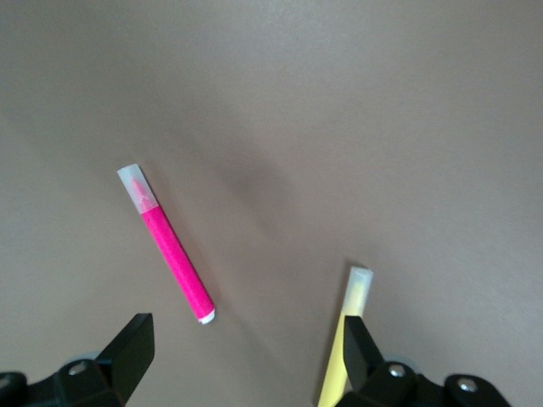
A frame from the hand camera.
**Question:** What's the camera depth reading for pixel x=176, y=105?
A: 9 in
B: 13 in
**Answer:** A

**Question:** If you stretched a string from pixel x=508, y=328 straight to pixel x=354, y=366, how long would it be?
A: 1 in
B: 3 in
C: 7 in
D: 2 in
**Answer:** C

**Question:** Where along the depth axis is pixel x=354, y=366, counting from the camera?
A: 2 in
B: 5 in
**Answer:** B

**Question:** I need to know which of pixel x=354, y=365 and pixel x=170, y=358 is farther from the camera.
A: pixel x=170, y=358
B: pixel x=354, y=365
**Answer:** A

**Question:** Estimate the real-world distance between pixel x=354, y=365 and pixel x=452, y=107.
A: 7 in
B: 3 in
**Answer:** A

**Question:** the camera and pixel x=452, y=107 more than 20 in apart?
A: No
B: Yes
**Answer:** A

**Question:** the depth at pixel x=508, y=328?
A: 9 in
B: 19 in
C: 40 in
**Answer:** A

